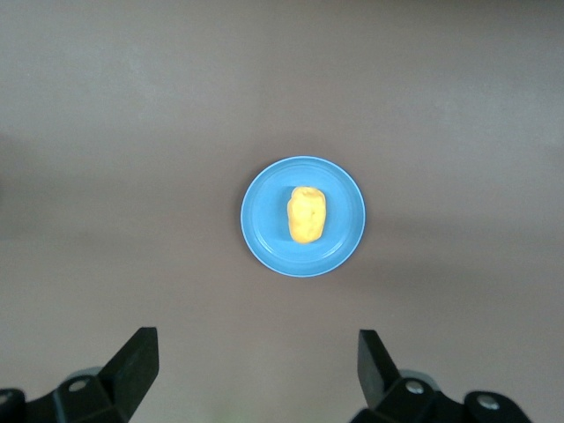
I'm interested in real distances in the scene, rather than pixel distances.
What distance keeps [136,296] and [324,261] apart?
33.4cm

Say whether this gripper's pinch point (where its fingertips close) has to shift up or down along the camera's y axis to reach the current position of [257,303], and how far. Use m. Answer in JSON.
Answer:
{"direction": "down", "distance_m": 0.099}

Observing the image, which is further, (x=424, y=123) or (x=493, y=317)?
(x=493, y=317)

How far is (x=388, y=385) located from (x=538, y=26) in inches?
24.39

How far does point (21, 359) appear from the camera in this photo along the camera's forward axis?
0.619 m

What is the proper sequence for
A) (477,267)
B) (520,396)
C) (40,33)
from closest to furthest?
(40,33)
(477,267)
(520,396)

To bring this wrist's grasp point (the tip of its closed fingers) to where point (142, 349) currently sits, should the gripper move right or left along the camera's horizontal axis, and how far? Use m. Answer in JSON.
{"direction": "left", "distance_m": 0.045}

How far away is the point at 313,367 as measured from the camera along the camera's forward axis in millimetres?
626

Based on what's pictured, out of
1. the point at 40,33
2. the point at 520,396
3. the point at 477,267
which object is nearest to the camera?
the point at 40,33

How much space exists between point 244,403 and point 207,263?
0.285m

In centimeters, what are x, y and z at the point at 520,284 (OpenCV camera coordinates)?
(41.3, 12.5, 59.1)

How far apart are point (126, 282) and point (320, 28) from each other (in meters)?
0.519

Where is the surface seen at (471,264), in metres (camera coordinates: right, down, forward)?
(0.323, 0.089, 0.583)

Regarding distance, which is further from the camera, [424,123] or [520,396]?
[520,396]

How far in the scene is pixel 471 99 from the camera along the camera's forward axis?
525 millimetres

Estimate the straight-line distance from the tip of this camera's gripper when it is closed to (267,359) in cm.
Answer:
50.3

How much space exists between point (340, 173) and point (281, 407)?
45.6 centimetres

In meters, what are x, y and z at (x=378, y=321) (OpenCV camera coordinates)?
(0.168, 0.193, 0.605)

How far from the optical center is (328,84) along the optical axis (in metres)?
0.520

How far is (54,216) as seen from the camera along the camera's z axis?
563 millimetres

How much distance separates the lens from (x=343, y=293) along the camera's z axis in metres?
0.594

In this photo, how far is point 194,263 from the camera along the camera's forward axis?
0.581 meters

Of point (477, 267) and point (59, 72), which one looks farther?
point (477, 267)

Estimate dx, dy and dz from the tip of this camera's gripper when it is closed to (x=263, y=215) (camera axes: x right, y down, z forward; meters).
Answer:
(-0.024, -0.056, 0.392)

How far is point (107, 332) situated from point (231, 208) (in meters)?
0.325

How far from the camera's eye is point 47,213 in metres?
0.561

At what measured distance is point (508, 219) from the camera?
0.567m
